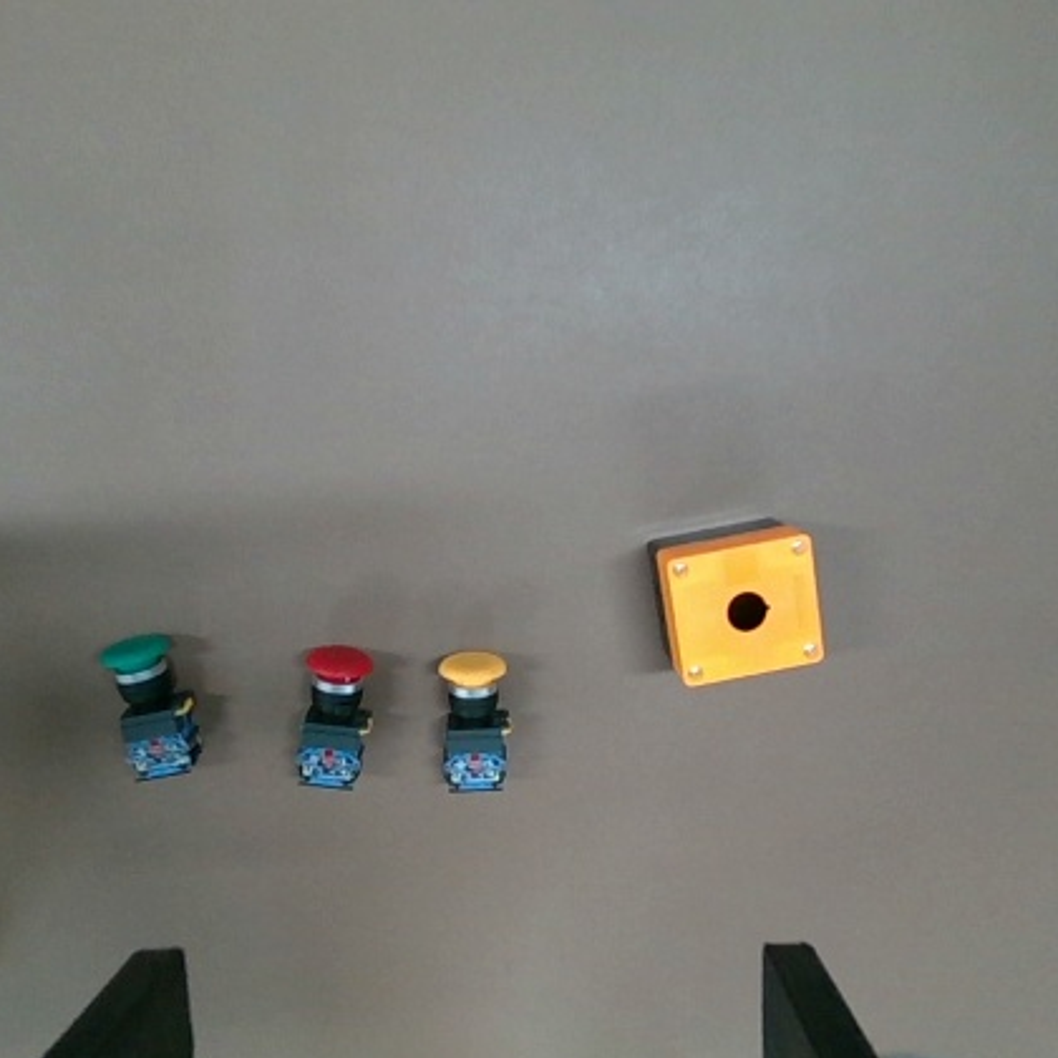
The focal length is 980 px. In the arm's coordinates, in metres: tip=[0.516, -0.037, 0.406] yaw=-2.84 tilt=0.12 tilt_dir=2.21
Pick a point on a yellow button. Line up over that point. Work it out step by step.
Yellow button: at (469, 668)
Where the gripper would land: (484, 551)
Error right in the picture: about -0.009 m
Error up in the picture: about -0.063 m
Picture right, in the arm's axes = (cos(yaw), sin(yaw)) = (cos(-2.84), sin(-2.84)) = (-0.955, -0.297)
Picture up, in the arm's axes = (-sin(yaw), cos(yaw)) = (0.297, -0.955)
Move = error right * picture right + error up * picture up = -0.009 * (-0.955, -0.297) + (-0.063) * (0.297, -0.955) = (-0.010, 0.063) m
Goal = tip + move = (0.516, -0.037) + (-0.010, 0.063) = (0.506, 0.026) m
Length of the move = sqrt((-0.010)^2 + 0.063^2) = 0.064 m
Already lined up (within 0.02 m)? 0.064 >= 0.02, so no
